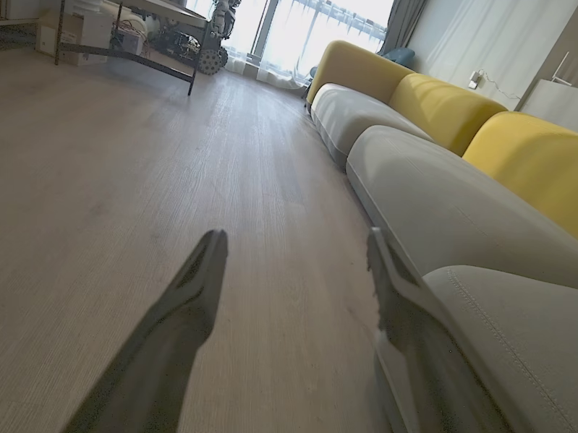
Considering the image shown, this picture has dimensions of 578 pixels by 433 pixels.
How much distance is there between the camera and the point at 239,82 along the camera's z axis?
3.162 metres

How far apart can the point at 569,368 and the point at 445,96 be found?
204.4cm

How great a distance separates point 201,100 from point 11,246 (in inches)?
65.42

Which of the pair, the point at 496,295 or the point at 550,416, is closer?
the point at 550,416

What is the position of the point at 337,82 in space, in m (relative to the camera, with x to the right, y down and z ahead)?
(0.398, -1.115, 2.879)

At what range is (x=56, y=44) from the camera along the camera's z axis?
5.752 feet

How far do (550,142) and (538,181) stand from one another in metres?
0.178

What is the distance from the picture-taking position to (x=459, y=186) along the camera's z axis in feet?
3.645

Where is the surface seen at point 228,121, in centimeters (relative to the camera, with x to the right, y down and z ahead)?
(-34.5, -54.8, 203.4)

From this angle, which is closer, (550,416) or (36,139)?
(550,416)

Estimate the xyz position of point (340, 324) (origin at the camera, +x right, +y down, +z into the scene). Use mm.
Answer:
(128, 270, 897)

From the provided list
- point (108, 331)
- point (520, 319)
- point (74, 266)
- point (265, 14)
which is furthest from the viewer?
point (265, 14)

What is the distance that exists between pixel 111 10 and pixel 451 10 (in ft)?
9.016

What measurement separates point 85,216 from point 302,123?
1917 mm

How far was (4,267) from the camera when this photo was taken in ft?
2.309

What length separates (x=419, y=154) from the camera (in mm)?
1358

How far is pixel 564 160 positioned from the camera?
1279mm

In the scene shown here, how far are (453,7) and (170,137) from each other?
9.413ft

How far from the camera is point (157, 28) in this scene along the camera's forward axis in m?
3.010

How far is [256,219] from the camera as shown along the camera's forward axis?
1.193 meters

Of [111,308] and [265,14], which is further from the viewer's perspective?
[265,14]

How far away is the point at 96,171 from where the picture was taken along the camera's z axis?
1.112 meters

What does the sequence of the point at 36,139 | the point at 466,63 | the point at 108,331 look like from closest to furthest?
1. the point at 108,331
2. the point at 36,139
3. the point at 466,63
